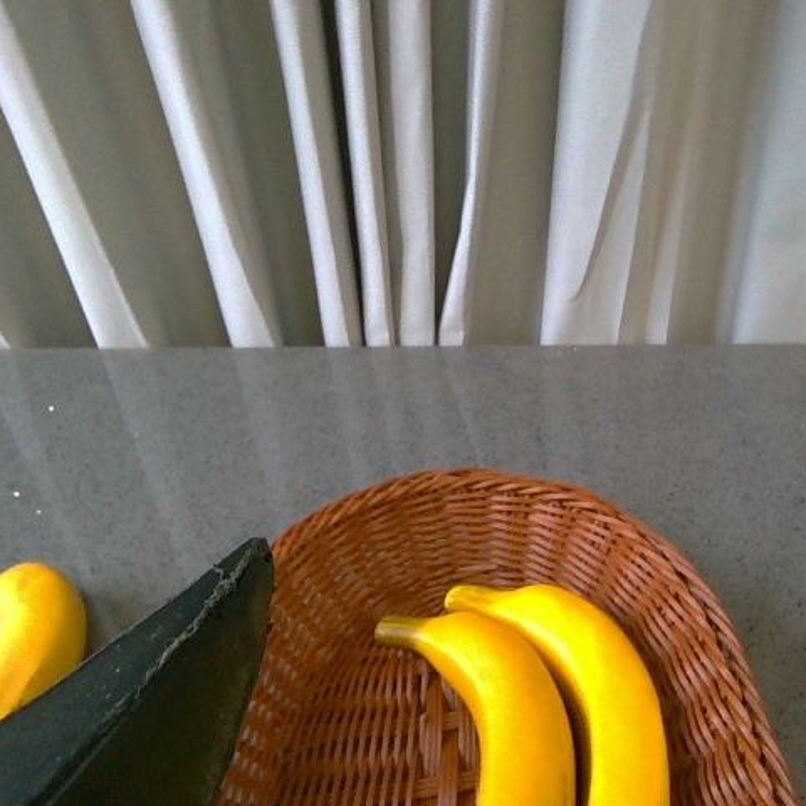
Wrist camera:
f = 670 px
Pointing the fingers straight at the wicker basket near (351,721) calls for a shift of 7 centimeters left and 21 centimeters down.
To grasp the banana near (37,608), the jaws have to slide left.
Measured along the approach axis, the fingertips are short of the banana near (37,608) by 17 centimeters.
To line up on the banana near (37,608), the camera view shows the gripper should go down.
